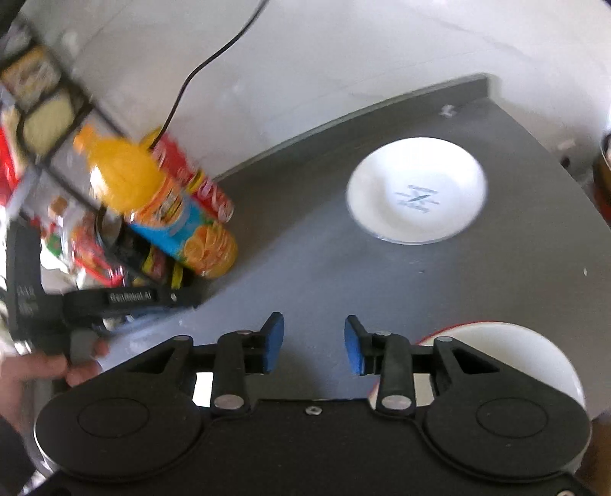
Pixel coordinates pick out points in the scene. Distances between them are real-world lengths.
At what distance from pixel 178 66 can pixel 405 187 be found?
1.206ft

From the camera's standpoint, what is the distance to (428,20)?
297mm

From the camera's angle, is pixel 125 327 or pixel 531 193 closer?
pixel 531 193

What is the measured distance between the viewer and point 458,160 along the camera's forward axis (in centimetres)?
32.6

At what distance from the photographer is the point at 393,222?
340mm

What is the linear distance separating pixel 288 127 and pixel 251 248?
20.6 centimetres

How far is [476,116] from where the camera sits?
0.385 metres

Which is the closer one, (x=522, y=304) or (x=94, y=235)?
(x=522, y=304)

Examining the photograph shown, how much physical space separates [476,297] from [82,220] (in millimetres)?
491

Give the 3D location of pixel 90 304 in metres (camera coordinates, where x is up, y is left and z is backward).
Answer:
(-0.037, 0.157, -0.152)

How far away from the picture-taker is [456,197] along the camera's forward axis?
320 mm

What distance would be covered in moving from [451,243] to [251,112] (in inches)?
13.62

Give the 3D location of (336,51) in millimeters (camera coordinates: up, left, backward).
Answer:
(291, -33, -338)

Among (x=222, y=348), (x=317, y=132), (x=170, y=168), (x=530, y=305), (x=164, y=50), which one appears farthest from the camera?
(x=317, y=132)

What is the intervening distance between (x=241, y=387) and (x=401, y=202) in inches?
13.08

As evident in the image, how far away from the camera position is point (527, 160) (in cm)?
30.9

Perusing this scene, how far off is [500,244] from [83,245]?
0.526 meters

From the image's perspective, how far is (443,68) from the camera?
365mm

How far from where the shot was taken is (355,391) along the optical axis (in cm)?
26.5

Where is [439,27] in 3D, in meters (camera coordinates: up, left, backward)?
(0.349, -0.197, -0.306)

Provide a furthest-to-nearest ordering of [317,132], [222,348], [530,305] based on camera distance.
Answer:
1. [317,132]
2. [530,305]
3. [222,348]

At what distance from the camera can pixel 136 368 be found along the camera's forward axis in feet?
0.222

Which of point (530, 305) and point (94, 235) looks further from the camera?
point (94, 235)
